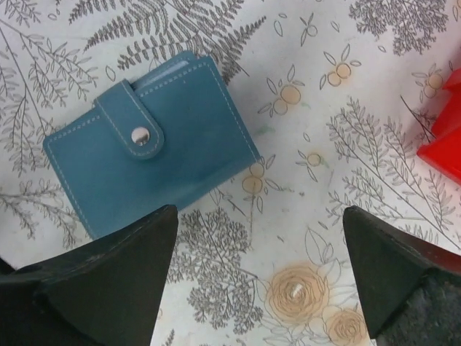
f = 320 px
(1) For a two-finger grasp, how wide is the card holder seen at x=159, y=143? Roughly is fine.
Solution: About 103 millimetres.
(2) How long would a straight line from the card holder seen at x=159, y=143 to the small metal snap seen at x=139, y=132 be? Roughly is fine.
Solution: About 12 millimetres.
